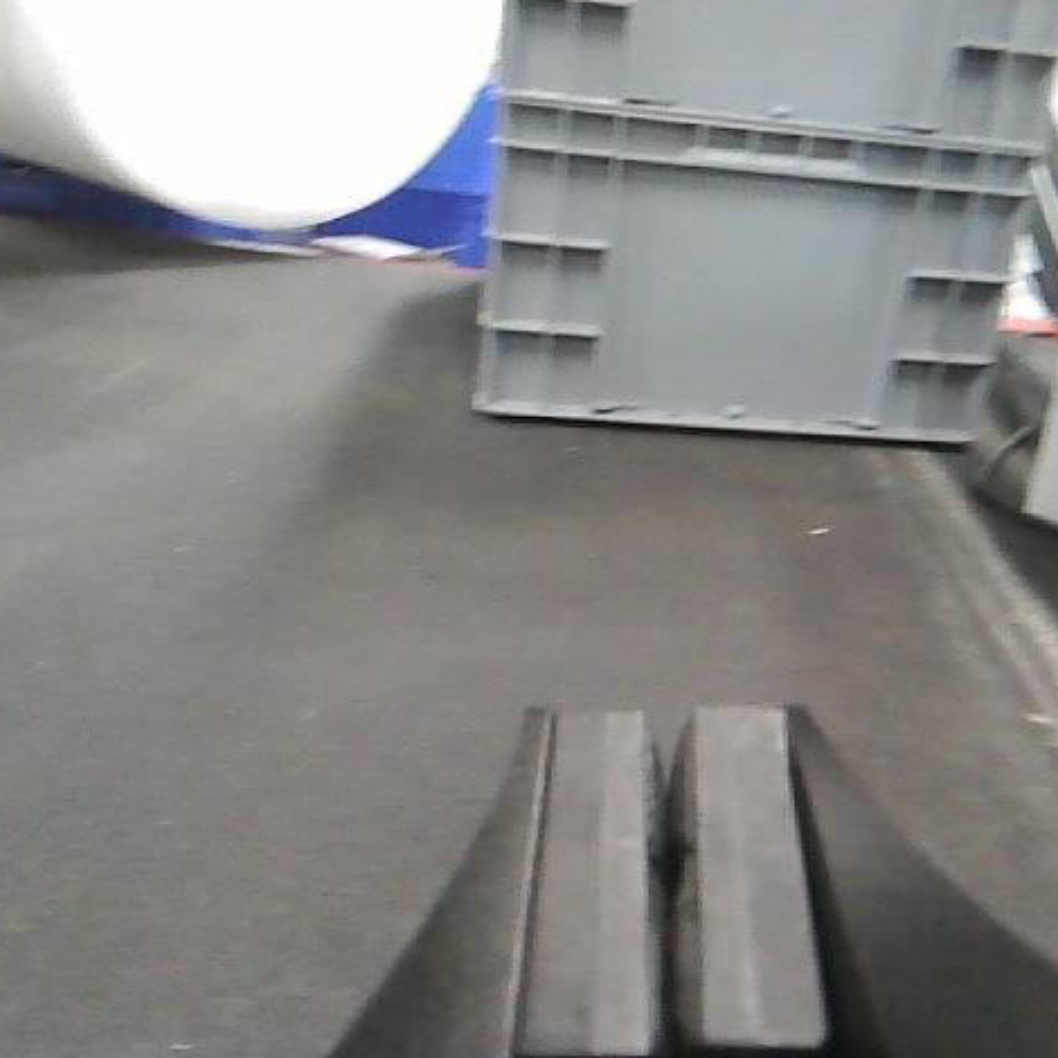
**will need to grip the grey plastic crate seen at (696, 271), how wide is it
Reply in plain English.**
I'd put it at 0.223 meters.

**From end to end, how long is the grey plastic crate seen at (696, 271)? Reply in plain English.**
0.383 meters.

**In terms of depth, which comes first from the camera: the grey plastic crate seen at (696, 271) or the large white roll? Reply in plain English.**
The grey plastic crate.

